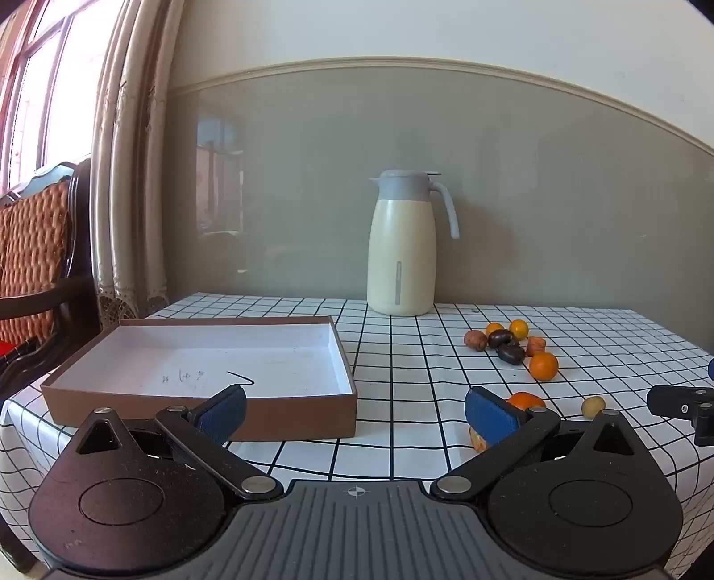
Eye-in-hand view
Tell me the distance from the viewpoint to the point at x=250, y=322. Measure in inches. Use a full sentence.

The camera is separated from the point at x=250, y=322 by 17.9 in.

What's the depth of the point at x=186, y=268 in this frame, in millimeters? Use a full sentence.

The point at x=186, y=268 appears at a camera distance of 783 mm.

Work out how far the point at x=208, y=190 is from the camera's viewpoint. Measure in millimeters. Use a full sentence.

Along the camera's viewing axis, the point at x=208, y=190 is 731 mm out.

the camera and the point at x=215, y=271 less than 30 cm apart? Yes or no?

no

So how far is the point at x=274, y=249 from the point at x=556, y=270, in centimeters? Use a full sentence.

The vector from the point at x=274, y=249 to the point at x=556, y=270 has a length of 67.5 cm.

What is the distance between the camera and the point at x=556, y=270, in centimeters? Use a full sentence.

The depth of the point at x=556, y=270 is 69.9 cm.

